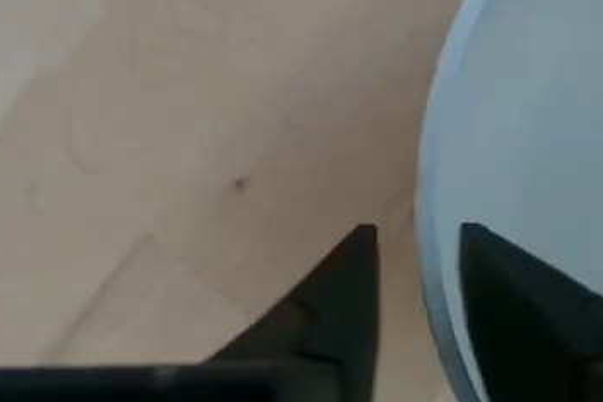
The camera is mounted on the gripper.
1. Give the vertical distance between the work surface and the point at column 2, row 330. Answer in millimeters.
0 mm.
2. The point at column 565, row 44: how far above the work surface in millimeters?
29 mm.
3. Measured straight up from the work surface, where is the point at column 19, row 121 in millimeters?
0 mm.
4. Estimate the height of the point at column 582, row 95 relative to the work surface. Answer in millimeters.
23 mm.
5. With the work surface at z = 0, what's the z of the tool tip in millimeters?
40 mm.
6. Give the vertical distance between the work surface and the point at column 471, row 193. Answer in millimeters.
30 mm.
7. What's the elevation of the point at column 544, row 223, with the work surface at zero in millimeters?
20 mm.
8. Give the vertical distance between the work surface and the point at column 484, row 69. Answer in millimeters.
34 mm.
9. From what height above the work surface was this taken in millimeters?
148 mm.
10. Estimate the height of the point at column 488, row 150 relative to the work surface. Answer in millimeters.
28 mm.
